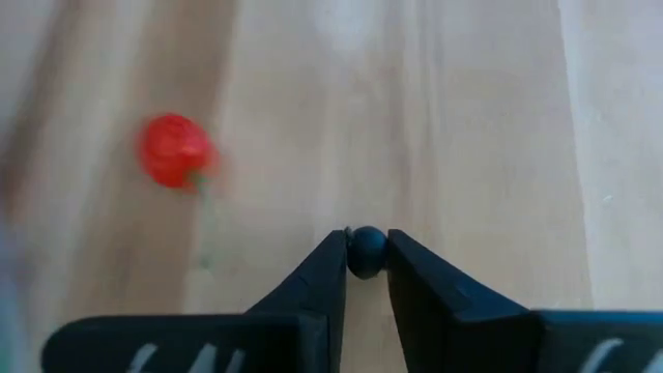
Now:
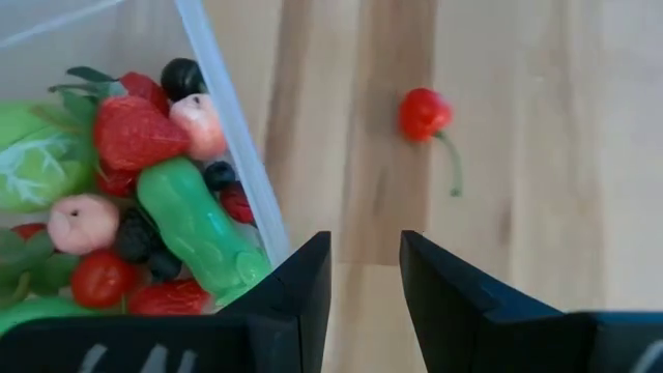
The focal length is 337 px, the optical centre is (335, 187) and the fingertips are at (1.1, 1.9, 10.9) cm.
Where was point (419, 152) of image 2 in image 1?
[184, 206]
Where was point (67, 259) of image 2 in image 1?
out of view
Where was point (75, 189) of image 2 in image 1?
out of view
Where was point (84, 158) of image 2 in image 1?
out of view
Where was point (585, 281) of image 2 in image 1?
out of view
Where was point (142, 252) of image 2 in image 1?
out of view
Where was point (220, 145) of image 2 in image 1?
out of view
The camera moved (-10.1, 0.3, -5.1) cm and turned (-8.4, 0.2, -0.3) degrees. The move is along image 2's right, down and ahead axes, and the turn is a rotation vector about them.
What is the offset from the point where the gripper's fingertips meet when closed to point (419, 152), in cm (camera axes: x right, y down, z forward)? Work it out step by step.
Match in image 1: (184, 206)
Lens distortion: small
With the camera's turn undone = (184, 206) rotated by (8.4, -0.2, 0.3) degrees = (182, 156)
Disparity in x = 182 − 419 = -237 px
Pixels from centre = 182 − 335 = -153 px
Depth = (focal length × move right − pixels from centre × move ahead) ÷ disparity = (337 × (-10.1) − (-153) × (-5.1)) ÷ (-237) = (-3403.7 − 780.3) ÷ (-237) = -4184 ÷ (-237) = 17.7 cm
Right of the camera = (x − centre x) × depth ÷ focal length = (419 − 335) × 17.7 ÷ 337 = 4.4 cm
Down from the camera = (y − centre y) × depth ÷ focal length = (152 − 187) × 17.7 ÷ 337 = -1.8 cm
Offset = (right, down, depth) − fingertips = (4.4, -1.8, 17.7) − (1.1, 1.9, 10.9) = (3.3, -3.7, 6.8) cm
Would closing now pinch that exact spot? no
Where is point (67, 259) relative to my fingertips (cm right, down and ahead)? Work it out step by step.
Match in image 1: out of view, so can't triangulate
Estimated depth ≈ 11.9 cm
Right of the camera = (x − centre x) × depth ÷ focal length = (67 − 335) × 11.9 ÷ 337 = -9.5 cm
Down from the camera = (y − centre y) × depth ÷ focal length = (259 − 187) × 11.9 ÷ 337 = 2.5 cm
Offset = (right, down, depth) − fingertips = (-9.5, 2.5, 11.9) − (1.1, 1.9, 10.9) = (-10.6, 0.6, 1.0) cm
Would closing now pinch that exact spot? no
